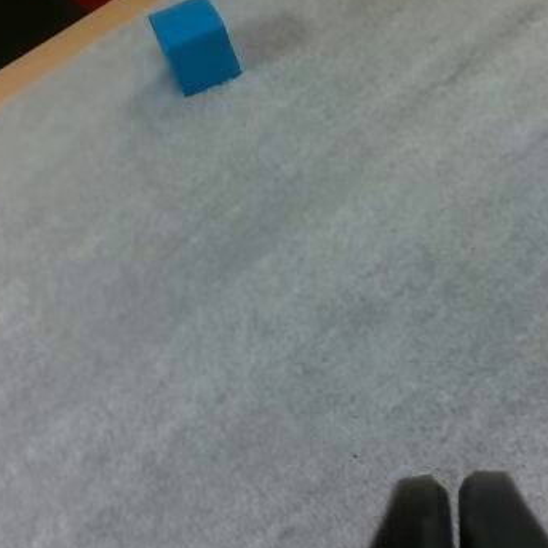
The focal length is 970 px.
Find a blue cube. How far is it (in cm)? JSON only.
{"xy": [189, 31], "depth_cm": 58.2}
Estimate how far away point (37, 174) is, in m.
0.579
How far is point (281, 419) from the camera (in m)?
0.449
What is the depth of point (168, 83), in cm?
61.5
